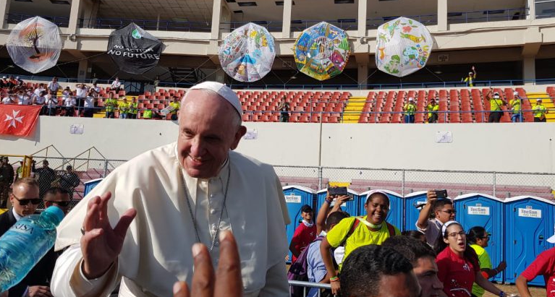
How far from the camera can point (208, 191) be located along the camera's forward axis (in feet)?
6.44

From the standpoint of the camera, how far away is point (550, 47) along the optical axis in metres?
22.6

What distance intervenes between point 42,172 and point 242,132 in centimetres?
1311

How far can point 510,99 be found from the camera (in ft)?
64.1

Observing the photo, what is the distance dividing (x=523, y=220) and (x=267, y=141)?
1016 centimetres

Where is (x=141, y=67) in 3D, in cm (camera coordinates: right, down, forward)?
(-725, -433, 2260)

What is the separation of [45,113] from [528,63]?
81.5ft

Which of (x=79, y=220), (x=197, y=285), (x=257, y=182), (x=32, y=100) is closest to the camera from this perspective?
(x=197, y=285)

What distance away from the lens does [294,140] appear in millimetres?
17503

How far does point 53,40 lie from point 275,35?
37.9ft

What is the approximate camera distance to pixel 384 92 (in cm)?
2238

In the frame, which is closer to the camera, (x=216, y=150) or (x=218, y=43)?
(x=216, y=150)

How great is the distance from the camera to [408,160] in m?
16.2

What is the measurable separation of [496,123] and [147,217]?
1610 cm

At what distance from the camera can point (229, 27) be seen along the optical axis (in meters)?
26.5

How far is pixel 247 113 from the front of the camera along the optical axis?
2001 centimetres

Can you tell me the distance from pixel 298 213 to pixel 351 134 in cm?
645

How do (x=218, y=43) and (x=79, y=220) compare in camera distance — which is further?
(x=218, y=43)

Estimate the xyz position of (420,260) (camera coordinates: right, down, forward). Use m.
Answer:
(0.95, 0.74, 2.79)

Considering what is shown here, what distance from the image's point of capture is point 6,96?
2035 cm

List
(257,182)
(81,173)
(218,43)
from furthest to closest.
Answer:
(218,43) > (81,173) > (257,182)

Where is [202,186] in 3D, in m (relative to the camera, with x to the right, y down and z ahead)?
(-0.34, 0.18, 1.96)

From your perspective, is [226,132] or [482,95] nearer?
[226,132]
